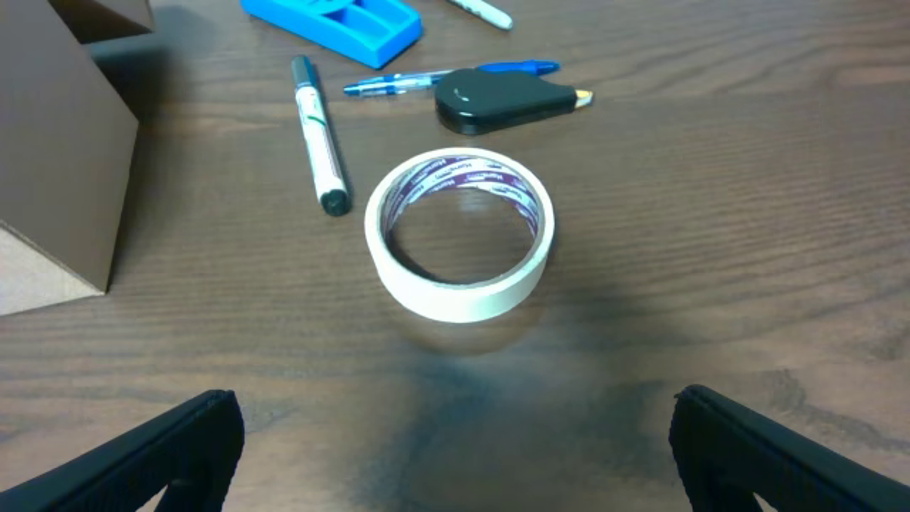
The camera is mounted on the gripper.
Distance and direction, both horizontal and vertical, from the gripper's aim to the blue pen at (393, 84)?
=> Left: 4.0 centimetres, up: 4.7 centimetres
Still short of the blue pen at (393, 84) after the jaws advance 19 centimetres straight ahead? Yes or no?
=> Yes
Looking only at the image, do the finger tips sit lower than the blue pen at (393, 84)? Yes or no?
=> Yes
